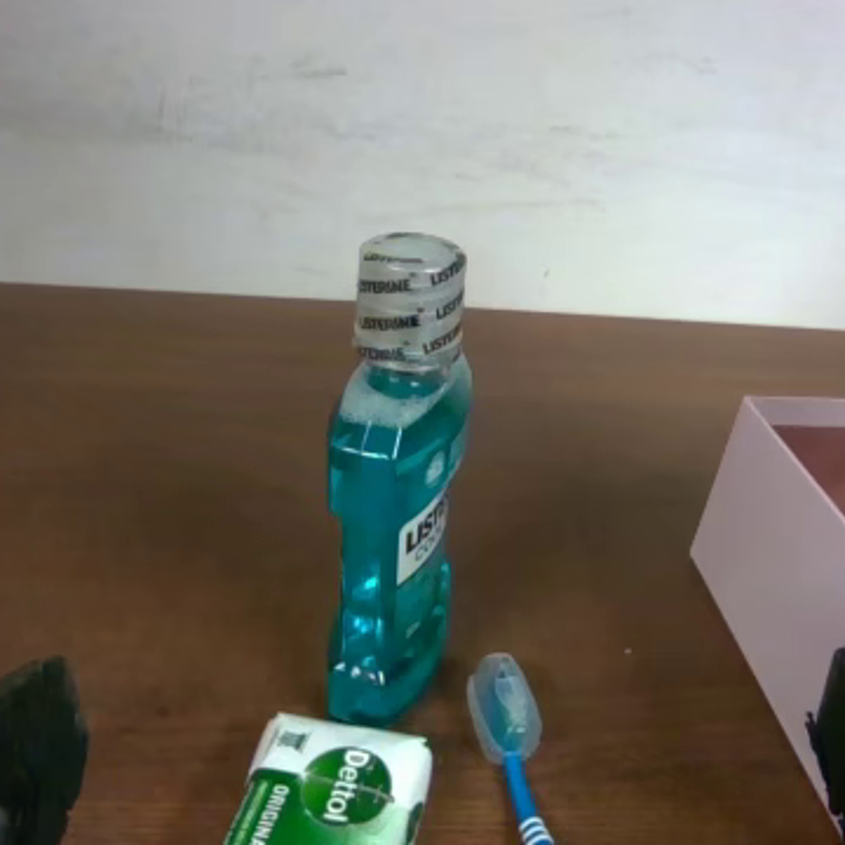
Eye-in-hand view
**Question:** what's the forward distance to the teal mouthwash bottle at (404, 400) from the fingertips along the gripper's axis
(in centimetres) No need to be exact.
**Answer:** About 13 cm along the axis.

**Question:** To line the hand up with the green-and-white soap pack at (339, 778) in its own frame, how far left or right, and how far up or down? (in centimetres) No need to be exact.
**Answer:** You'd move 4 cm to the left and 13 cm down.

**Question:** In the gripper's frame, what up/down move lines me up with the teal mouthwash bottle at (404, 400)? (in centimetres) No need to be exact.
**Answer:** The gripper's vertical error to the teal mouthwash bottle at (404, 400), expressed in its own frame, is 2 cm down.

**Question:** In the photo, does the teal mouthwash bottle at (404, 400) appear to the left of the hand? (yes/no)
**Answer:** yes

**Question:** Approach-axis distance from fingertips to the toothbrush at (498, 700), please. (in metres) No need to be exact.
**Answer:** About 0.13 m, forward only.

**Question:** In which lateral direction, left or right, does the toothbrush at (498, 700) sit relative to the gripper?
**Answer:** Easy: right.

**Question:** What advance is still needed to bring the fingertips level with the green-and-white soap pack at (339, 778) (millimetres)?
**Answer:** 89 mm along the approach axis.

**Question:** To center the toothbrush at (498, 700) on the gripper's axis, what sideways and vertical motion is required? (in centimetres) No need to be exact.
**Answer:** The in-plane displacement from the gripper axis to the toothbrush at (498, 700) amounts to 2 cm to the right and 14 cm down.

